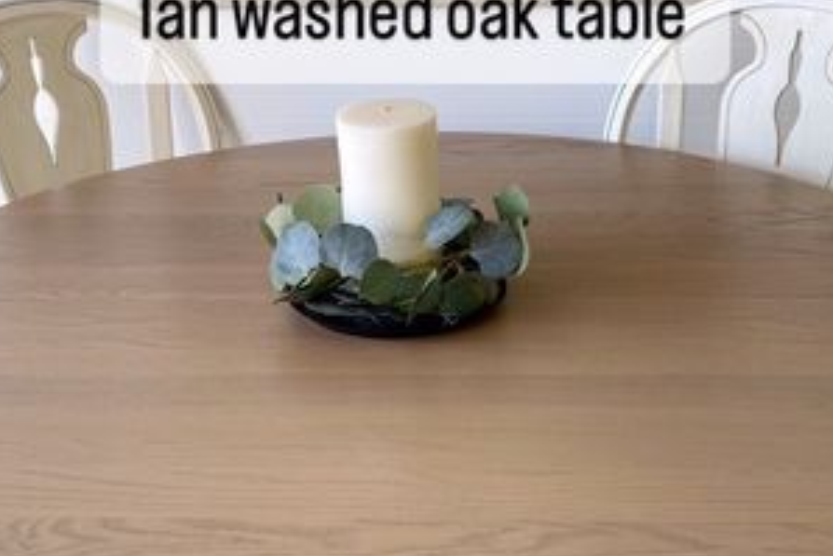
Prompt: Quick one: depth of the black plate, in feet?
Response: 6.3 ft.

Prompt: Can you tell how far the white pillar candle is from the camera, in feet?
Response: Depth: 6.3 ft.

Prompt: I need to know which of pixel (742,118) and the eucalyptus wreath is farther from the camera.
Response: It's pixel (742,118).

